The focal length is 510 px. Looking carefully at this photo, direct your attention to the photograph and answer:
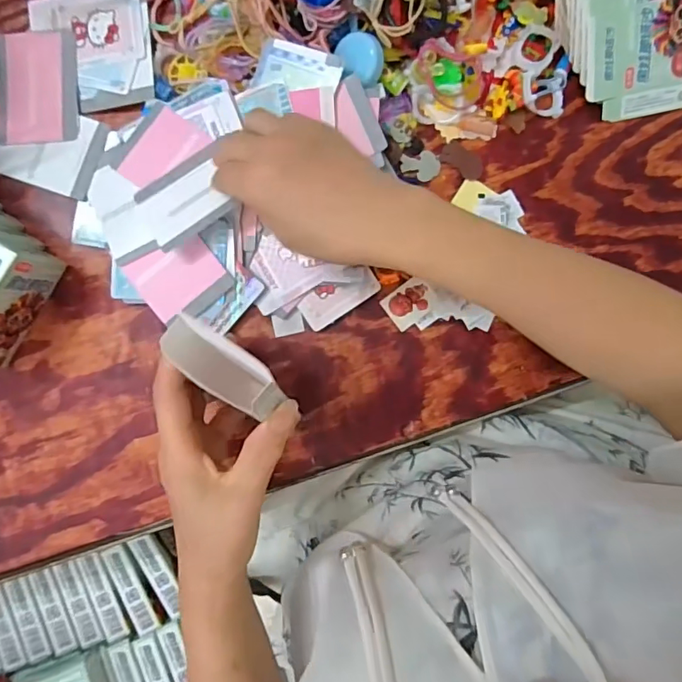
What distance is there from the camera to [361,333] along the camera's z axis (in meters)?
0.404

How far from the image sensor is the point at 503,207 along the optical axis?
39.8 cm

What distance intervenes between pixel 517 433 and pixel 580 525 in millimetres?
176

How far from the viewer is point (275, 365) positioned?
0.406 metres

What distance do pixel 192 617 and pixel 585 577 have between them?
0.228 metres

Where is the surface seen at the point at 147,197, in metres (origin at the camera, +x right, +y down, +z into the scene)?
(-0.147, -0.111, 0.387)

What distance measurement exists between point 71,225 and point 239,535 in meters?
0.270

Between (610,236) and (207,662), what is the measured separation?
1.365 ft

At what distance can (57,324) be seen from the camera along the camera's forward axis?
1.329 ft

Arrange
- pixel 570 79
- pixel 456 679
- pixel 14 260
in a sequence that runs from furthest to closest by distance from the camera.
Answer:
pixel 570 79
pixel 14 260
pixel 456 679

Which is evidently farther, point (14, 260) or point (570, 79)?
point (570, 79)

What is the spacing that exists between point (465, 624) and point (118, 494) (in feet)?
0.927

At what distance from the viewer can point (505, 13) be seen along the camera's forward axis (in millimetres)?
391

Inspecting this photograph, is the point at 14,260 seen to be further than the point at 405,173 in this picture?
No

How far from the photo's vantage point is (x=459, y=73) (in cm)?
38.8

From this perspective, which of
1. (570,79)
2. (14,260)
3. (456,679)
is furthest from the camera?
(570,79)

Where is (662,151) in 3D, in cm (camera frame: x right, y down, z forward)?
(26.8, -15.8, 39.7)

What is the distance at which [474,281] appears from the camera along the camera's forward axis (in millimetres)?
302

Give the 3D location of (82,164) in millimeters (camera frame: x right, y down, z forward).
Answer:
(-200, -138, 395)

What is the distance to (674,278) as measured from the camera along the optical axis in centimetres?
40.2

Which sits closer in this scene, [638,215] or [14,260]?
[14,260]

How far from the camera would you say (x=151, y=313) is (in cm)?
39.7

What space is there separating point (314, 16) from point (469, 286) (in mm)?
235
